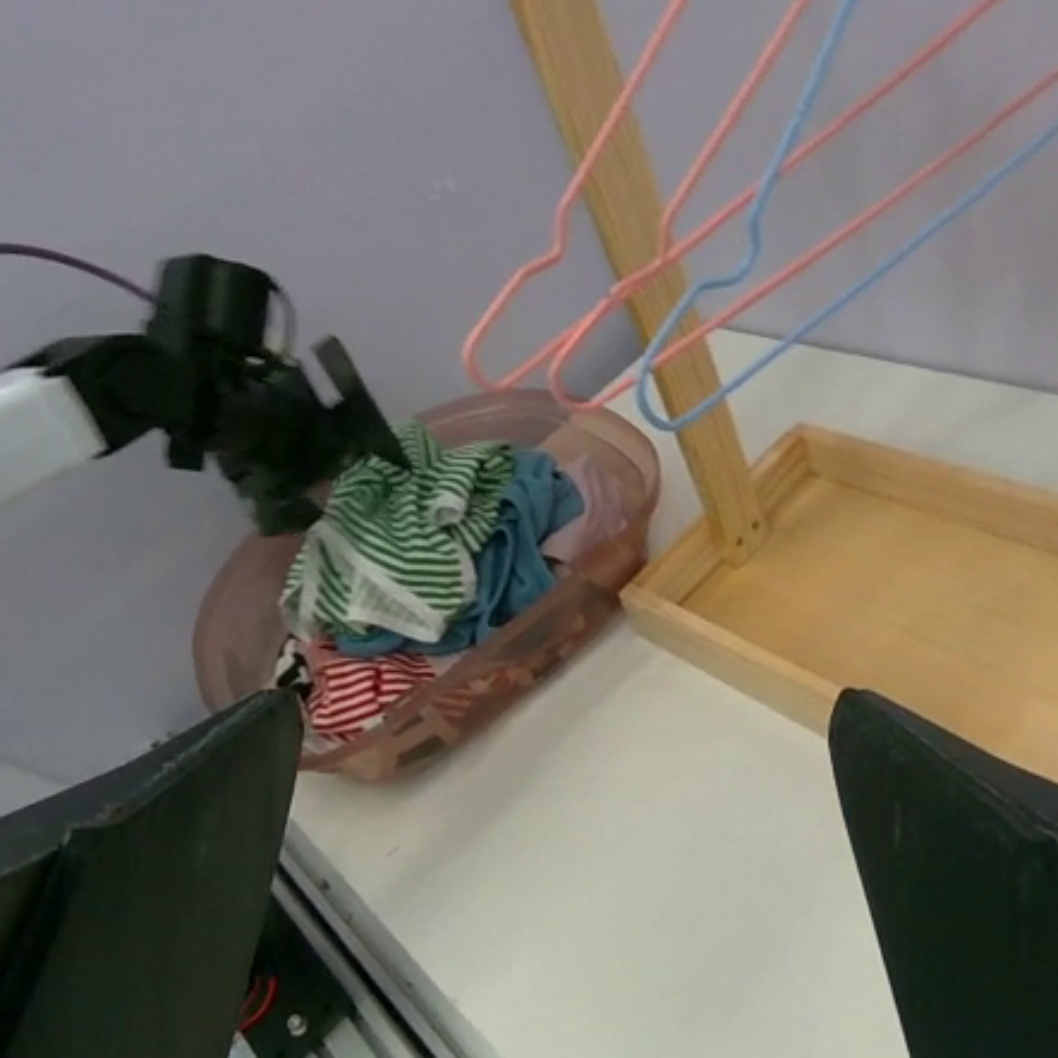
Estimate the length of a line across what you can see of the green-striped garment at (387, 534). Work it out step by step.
Real size: about 13.4 cm
Edge pixels: (323, 514), (473, 563)
Size in pixels = sqrt((473 - 323)^2 + (563 - 514)^2) = 158 px
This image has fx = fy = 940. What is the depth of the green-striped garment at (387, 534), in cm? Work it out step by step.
Distance = focal length * real size / size in pixels = 940 * 13.4 / 158 = 79.7 cm
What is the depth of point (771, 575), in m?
0.782
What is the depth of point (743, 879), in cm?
60.8
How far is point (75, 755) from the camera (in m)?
0.883
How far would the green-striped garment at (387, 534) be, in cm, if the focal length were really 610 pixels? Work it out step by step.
Distance = focal length * real size / size in pixels = 610 * 13.4 / 158 = 51.7 cm
